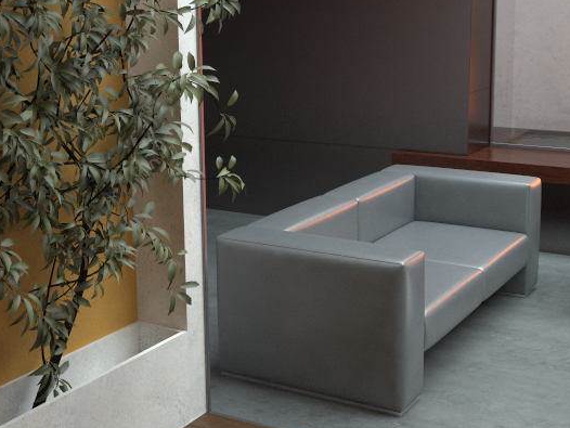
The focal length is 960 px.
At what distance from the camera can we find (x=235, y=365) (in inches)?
171

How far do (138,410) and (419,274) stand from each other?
125 centimetres

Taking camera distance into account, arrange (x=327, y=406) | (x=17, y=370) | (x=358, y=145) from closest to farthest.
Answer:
(x=17, y=370)
(x=327, y=406)
(x=358, y=145)

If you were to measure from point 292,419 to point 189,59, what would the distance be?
5.04 feet

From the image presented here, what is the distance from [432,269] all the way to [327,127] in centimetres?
250

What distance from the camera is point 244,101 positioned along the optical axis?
7283 millimetres

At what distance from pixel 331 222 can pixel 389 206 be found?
2.28 feet

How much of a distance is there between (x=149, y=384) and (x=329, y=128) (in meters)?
3.62

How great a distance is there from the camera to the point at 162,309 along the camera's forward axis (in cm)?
390

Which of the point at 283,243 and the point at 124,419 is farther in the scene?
the point at 283,243

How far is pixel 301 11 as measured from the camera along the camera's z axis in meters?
6.87

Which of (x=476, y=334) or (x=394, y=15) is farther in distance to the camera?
(x=394, y=15)

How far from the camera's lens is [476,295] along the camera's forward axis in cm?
461

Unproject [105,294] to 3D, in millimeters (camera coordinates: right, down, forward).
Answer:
(-701, 312, 3777)

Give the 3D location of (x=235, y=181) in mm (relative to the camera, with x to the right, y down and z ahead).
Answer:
(-184, -122, 3591)

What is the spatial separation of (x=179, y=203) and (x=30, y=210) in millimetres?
691

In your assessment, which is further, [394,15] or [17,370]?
[394,15]

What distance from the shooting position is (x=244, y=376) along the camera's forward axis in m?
4.37

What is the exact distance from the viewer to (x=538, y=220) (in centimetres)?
543

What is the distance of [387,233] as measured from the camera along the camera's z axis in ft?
17.5

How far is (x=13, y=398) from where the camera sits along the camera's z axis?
11.1 feet

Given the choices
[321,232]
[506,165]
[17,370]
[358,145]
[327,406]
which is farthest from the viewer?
[358,145]

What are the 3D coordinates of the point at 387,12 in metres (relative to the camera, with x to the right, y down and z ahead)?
(0.70, -1.38, 6.54)
